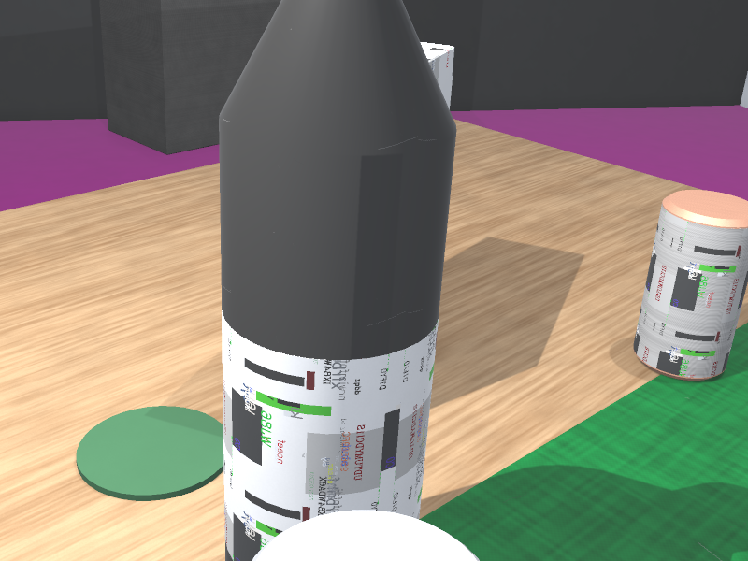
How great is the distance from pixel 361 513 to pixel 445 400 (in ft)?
1.122

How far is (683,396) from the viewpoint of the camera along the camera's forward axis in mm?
622

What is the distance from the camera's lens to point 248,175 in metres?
0.313

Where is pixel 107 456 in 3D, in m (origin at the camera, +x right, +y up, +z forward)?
(-0.152, -0.101, 0.520)

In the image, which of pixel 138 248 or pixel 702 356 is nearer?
pixel 702 356

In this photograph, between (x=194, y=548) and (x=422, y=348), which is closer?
(x=422, y=348)

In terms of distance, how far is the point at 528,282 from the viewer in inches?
30.75

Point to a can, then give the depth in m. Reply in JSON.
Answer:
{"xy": [694, 285], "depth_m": 0.610}

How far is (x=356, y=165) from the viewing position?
30.1cm

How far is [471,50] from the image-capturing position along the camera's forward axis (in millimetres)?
3738

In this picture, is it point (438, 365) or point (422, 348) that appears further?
point (438, 365)

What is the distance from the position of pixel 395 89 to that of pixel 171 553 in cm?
27.5

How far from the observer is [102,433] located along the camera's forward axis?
1.772 feet

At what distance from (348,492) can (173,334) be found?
1.107 ft

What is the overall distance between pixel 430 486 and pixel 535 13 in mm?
3514

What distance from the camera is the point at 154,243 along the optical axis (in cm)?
81.2

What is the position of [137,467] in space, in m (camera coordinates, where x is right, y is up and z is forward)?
(-0.133, -0.105, 0.513)

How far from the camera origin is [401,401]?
1.154 feet
